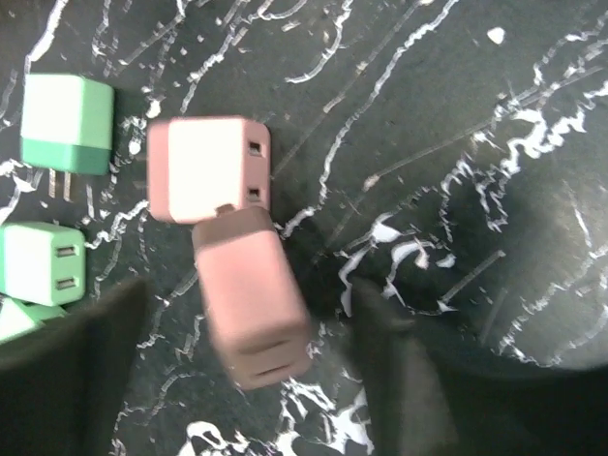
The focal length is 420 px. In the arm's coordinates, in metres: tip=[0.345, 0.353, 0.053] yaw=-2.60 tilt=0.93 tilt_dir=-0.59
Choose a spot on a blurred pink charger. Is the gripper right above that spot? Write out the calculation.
Blurred pink charger: pixel (249, 290)
Where the gripper would land: (245, 286)
Error right in the image ≈ 0.010 m
Error up in the image ≈ 0.002 m
Image right, in the arm's axes = (cos(yaw), sin(yaw)) = (cos(-2.60), sin(-2.60)) = (-0.857, -0.516)
Image up, in the arm's axes = (-sin(yaw), cos(yaw)) = (0.516, -0.857)
Move = error right × image right + error up × image up = 0.010 × (-0.857, -0.516) + 0.002 × (0.516, -0.857) = (-0.008, -0.007) m
Target = tip + move = (0.345, 0.353) + (-0.008, -0.007) = (0.337, 0.346) m
Distance to move = √((-0.008)² + (-0.007)²) = 0.011 m
Lined up (within 0.02 m)? 0.011 < 0.02, so yes
